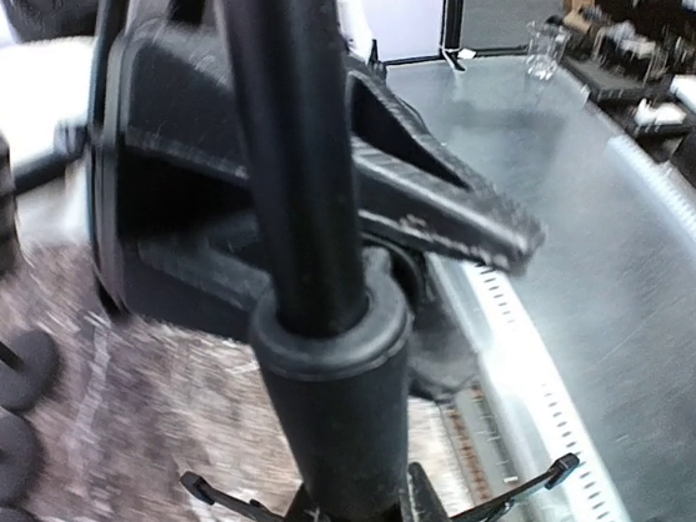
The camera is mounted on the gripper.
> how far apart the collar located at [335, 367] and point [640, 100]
My estimate is 36.3 in.
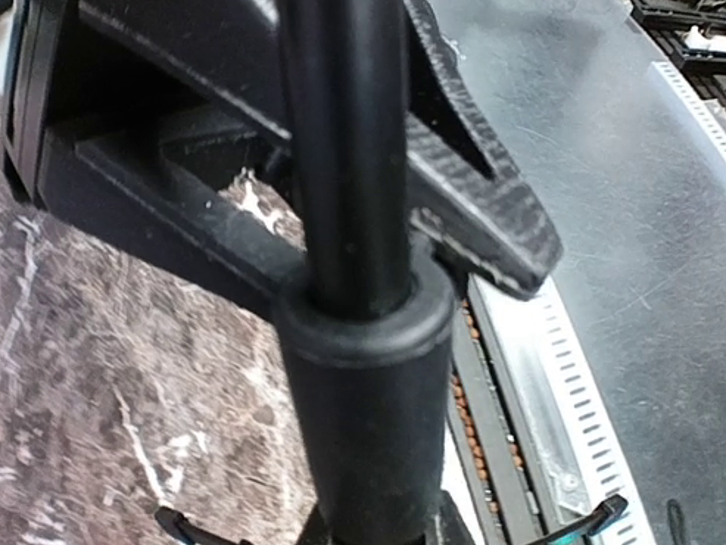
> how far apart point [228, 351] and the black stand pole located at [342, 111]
My estimate is 14.1 in.
